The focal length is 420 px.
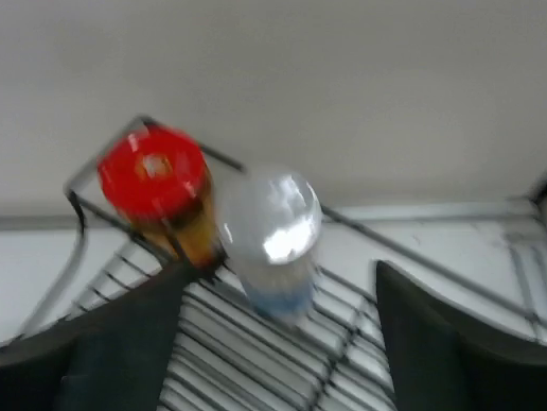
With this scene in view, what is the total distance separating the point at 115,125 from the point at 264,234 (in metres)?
0.285

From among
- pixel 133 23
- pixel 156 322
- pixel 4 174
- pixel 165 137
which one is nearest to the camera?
pixel 156 322

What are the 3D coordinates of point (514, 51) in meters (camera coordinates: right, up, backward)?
(0.212, 0.135, -0.360)

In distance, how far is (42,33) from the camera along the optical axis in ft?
1.139

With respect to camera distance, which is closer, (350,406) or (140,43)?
(140,43)

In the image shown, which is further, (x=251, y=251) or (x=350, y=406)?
(x=350, y=406)

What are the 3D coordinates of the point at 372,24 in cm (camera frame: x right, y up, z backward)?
(8.1, 14.7, -34.0)

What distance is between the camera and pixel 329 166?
1.648 ft

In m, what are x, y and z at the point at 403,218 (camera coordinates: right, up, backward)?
(0.173, -0.017, -0.549)

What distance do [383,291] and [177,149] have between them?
185 millimetres

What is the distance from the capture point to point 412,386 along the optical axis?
93mm

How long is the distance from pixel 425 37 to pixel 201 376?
405 mm

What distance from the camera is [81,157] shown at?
0.483m

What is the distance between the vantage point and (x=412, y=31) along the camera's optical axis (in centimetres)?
34.5

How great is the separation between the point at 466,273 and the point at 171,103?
1.289ft

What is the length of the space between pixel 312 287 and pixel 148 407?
0.204m

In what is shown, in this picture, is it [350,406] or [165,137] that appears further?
[350,406]

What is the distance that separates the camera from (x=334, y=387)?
44.4 centimetres

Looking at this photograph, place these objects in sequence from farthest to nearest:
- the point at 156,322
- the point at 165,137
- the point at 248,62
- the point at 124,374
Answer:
the point at 248,62 > the point at 165,137 > the point at 156,322 > the point at 124,374

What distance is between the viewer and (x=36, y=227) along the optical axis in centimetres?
57.9

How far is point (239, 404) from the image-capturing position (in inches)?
17.44

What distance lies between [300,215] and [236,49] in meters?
0.200

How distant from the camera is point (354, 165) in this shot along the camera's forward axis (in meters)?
0.500
